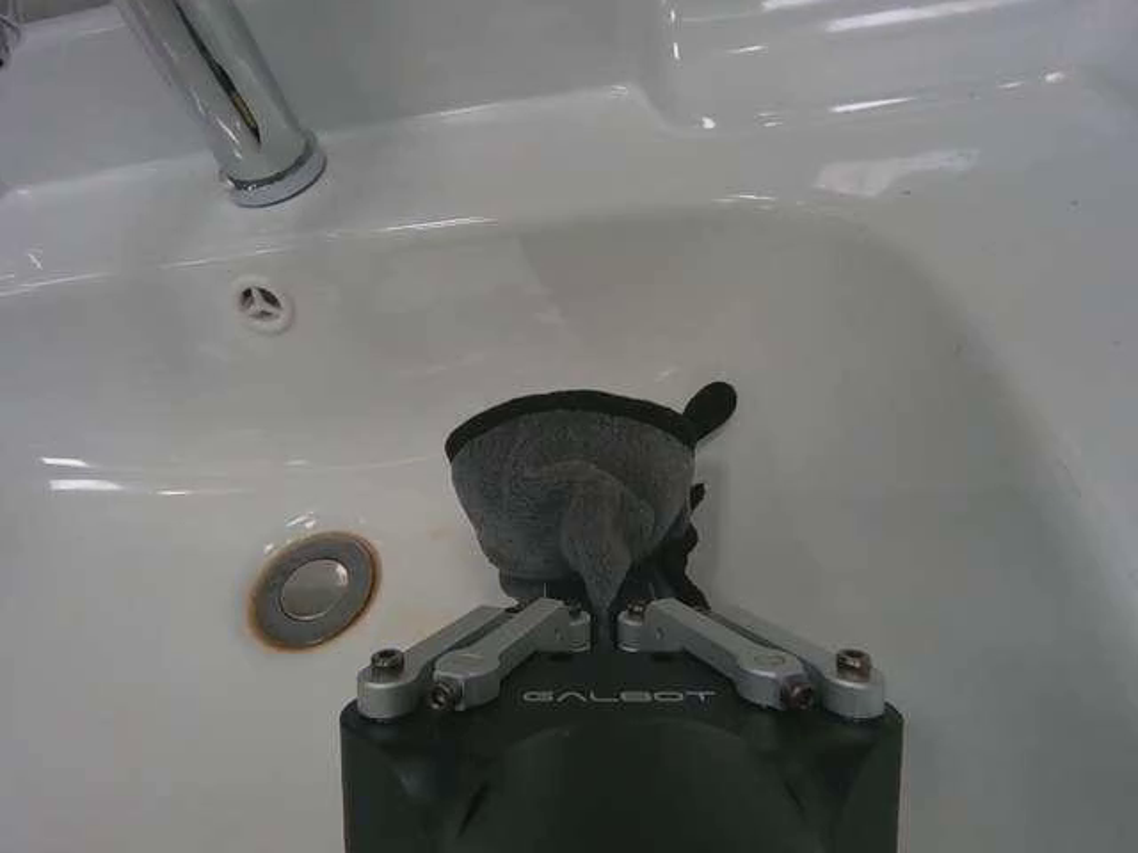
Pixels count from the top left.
Would you mind estimating how wide the round metal drain at pixel (317, 585) is (centimeters)? Answer in JSON.

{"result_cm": 6.1}

Which lies at the greater depth: the round metal drain at pixel (317, 585) or the chrome faucet at pixel (200, 43)? Answer in JSON.

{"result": "round metal drain"}

